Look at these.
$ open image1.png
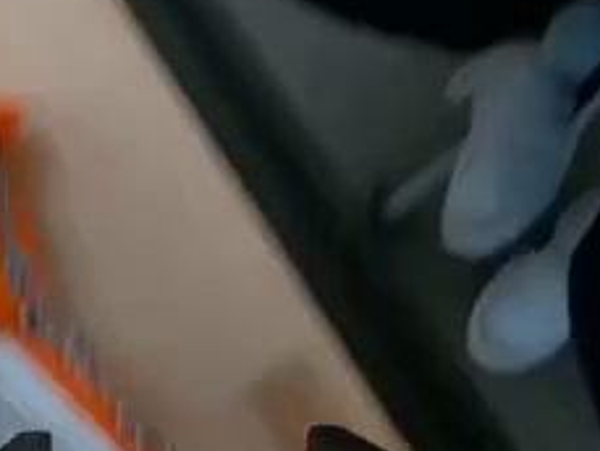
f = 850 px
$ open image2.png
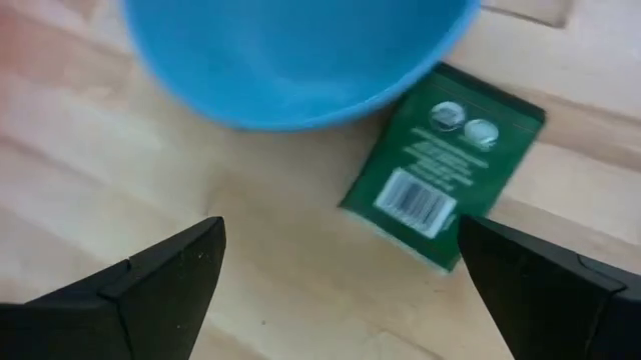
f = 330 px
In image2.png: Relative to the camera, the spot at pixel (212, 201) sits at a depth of 0.20 m.
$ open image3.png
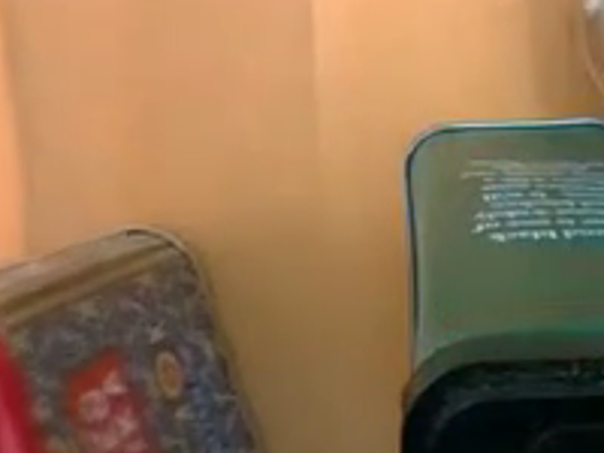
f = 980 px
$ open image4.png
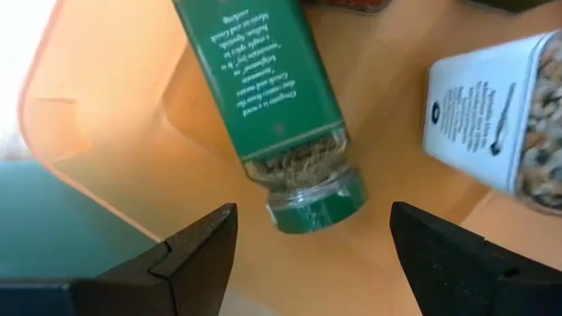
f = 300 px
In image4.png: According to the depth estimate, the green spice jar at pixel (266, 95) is 0.11 m from the camera.
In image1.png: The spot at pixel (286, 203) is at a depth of 0.21 m.
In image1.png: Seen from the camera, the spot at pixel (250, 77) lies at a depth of 0.21 m.
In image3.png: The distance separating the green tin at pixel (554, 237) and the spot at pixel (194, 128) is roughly 0.11 m.
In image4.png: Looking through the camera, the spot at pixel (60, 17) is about 0.15 m away.
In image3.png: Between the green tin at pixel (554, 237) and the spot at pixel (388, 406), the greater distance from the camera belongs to the spot at pixel (388, 406).
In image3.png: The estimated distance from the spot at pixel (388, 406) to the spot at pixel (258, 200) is 0.05 m.
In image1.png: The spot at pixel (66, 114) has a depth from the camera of 0.20 m.
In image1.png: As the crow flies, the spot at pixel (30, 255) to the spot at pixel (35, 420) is 0.06 m.
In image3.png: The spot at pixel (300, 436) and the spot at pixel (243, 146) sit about 0.06 m from each other.
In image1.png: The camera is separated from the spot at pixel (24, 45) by 0.21 m.
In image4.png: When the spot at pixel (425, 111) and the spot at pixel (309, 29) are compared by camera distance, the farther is the spot at pixel (425, 111).
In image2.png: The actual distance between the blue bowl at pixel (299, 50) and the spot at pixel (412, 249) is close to 0.12 m.
